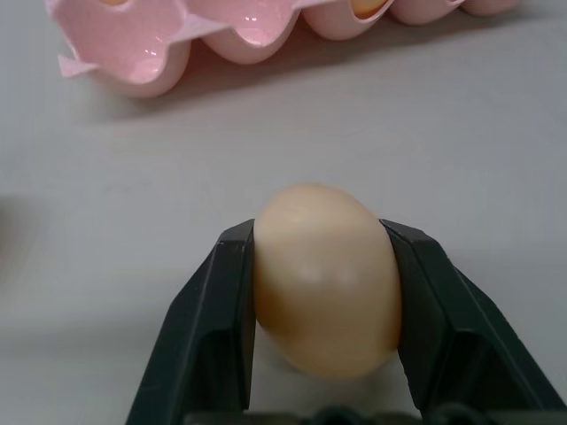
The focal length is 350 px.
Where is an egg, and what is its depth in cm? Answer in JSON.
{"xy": [328, 297], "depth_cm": 7.6}
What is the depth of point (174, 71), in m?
0.136
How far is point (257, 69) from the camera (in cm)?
16.3
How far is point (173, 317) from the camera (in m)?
0.066
